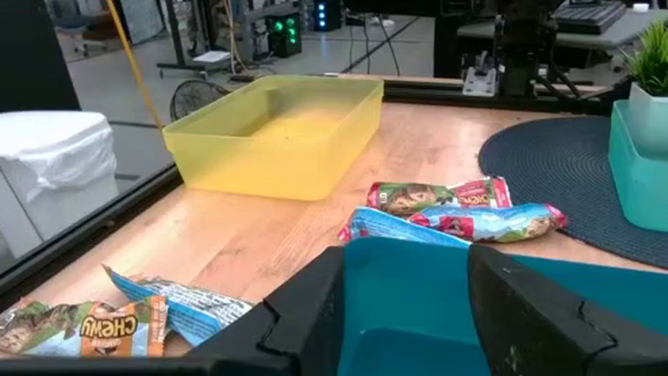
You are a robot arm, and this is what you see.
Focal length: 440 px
Of the spot at pixel column 484, row 72 and the spot at pixel column 153, row 296, which one is farther from the camera?
Answer: The spot at pixel column 484, row 72
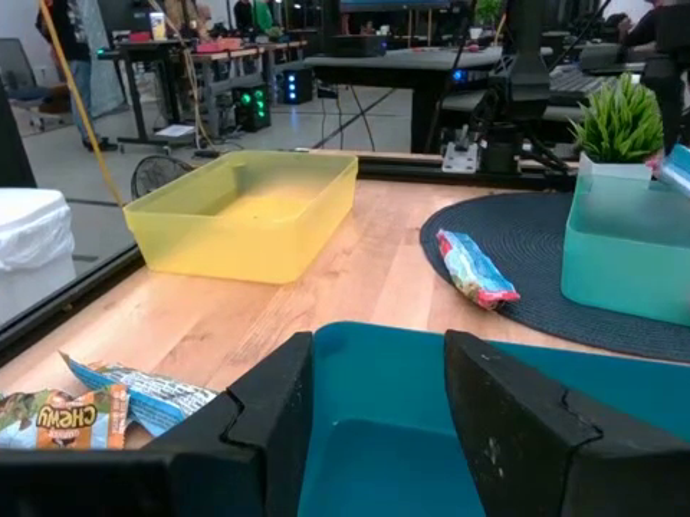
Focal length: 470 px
Of the spot at pixel column 444, row 55 and the spot at pixel column 184, row 147, which one is farther from the camera?
Answer: The spot at pixel column 184, row 147
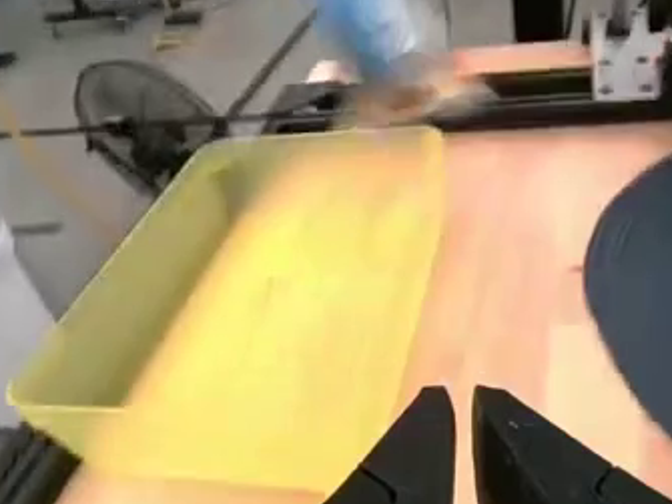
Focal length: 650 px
Of the spot at pixel column 540, row 173 and the spot at pixel column 89, row 229, which one is farther from the camera?
Answer: The spot at pixel column 89, row 229
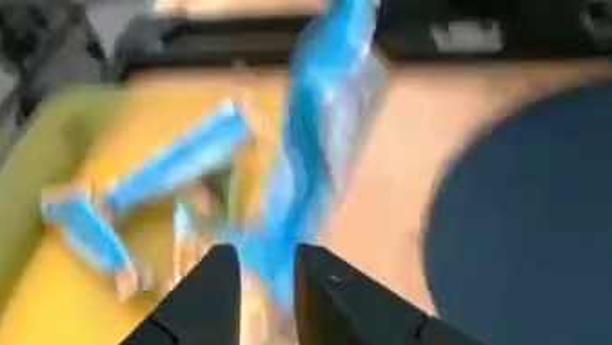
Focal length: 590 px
Of the spot at pixel column 572, row 166 and the spot at pixel column 191, row 313, which one is farther from the camera?
Answer: The spot at pixel column 572, row 166
